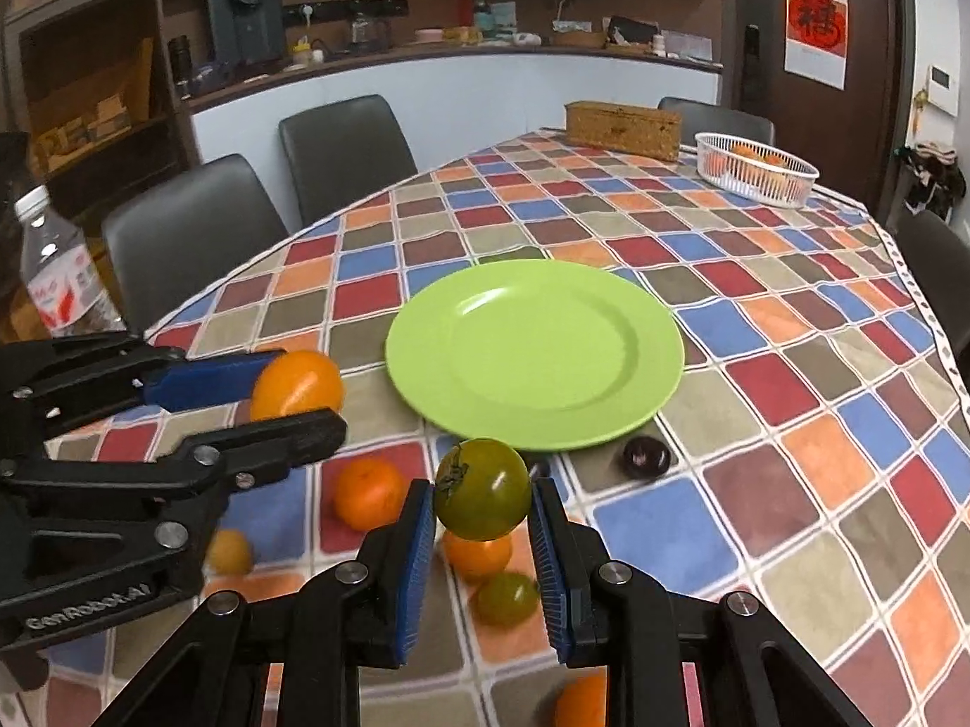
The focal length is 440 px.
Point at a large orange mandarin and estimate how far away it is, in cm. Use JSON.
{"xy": [582, 703], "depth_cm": 12.6}
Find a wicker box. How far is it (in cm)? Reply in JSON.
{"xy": [629, 128], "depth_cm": 75.9}
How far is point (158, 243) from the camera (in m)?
0.647
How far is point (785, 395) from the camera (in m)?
0.271
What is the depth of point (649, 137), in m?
0.750
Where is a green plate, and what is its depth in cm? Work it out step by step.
Location: (524, 354)
Endpoints: (386, 355), (683, 355)
Apparent size = 683 - 386 = 297 px
Actual size ≈ 20.9 cm
Depth = focal length · actual size / apparent size = 440 · 20.9 / 297 = 31.0 cm
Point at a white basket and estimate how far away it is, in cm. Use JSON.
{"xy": [742, 176], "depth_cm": 61.3}
